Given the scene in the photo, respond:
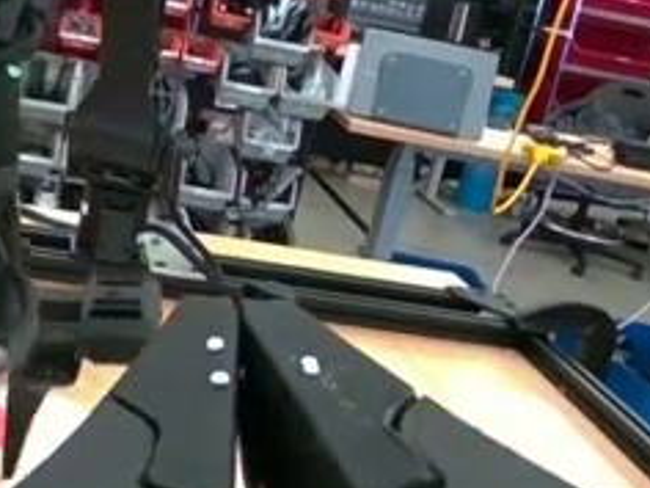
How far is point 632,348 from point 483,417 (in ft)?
7.177

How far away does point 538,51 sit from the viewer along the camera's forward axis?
3.715 m

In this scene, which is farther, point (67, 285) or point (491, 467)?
point (67, 285)

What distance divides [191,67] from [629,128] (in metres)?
1.594

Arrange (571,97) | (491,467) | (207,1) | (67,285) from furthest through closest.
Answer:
(571,97) > (207,1) > (67,285) > (491,467)

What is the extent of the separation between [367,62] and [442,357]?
5.184ft

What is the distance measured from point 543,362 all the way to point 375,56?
1551 millimetres

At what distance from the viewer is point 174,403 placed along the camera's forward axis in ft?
0.242

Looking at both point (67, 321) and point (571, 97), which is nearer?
point (67, 321)

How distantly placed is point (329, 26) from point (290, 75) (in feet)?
0.529

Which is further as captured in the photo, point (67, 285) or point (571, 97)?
point (571, 97)

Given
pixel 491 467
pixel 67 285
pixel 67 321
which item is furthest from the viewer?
pixel 67 285

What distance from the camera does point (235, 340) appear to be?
0.089 metres

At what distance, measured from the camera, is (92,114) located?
2.105ft

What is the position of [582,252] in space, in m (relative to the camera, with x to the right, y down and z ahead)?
(0.997, 0.021, 3.845)

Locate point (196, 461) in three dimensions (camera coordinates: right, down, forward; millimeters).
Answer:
(-9, 15, 65)

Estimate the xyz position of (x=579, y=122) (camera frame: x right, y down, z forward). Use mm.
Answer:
(836, -417, 3205)

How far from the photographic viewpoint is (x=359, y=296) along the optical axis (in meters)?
0.800

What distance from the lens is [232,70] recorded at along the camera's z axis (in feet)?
6.974

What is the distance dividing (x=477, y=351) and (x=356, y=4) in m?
2.899

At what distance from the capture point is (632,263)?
3.879m

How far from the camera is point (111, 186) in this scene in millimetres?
687

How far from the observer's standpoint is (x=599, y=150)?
2.622 metres
